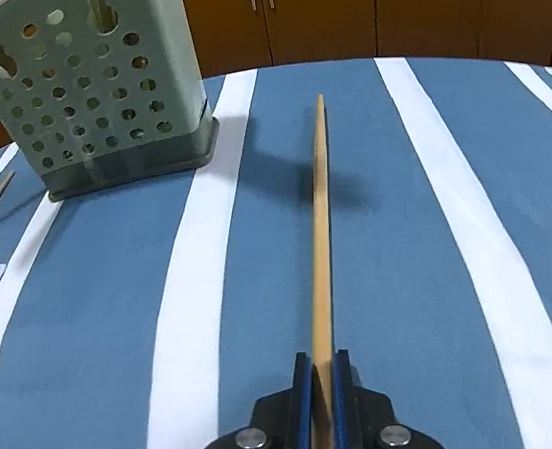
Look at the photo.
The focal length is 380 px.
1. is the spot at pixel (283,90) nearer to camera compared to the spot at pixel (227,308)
No
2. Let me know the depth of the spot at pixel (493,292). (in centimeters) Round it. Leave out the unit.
14
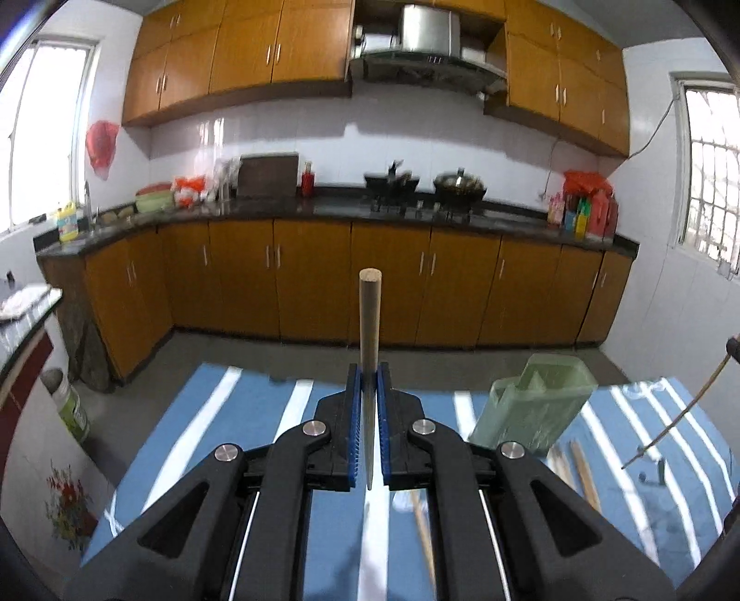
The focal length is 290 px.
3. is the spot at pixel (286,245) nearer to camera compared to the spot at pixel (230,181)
Yes
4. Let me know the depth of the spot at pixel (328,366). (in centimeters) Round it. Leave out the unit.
149
